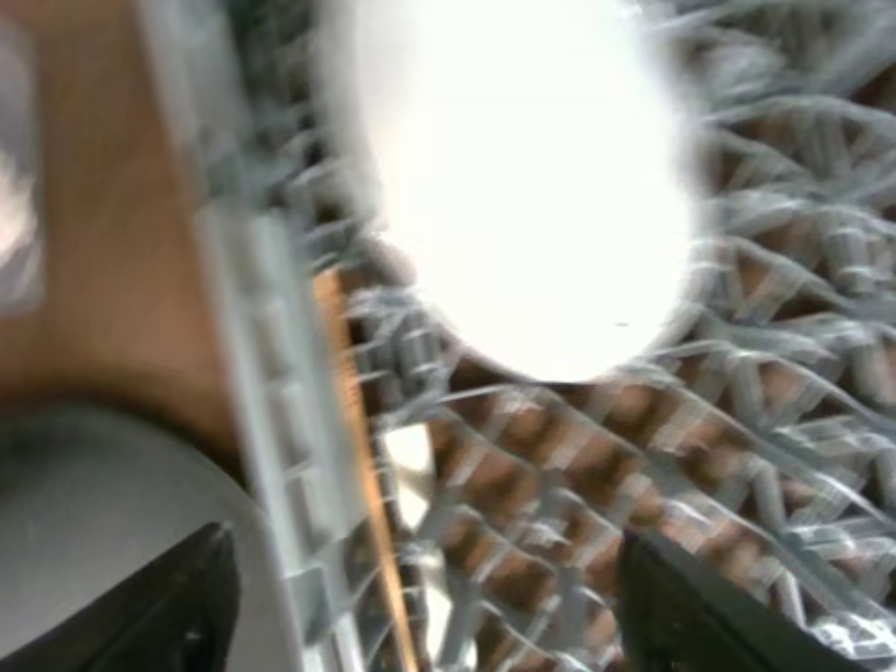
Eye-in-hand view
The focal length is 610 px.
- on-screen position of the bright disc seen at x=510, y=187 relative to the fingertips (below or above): Above.
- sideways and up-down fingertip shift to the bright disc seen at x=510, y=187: Right by 2.3cm, up by 3.7cm.
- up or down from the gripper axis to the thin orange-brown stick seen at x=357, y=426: Down.
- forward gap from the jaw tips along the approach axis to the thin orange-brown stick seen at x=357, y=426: 20.6cm.
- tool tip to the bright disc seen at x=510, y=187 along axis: 10.6cm.
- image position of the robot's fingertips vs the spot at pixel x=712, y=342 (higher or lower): Lower.
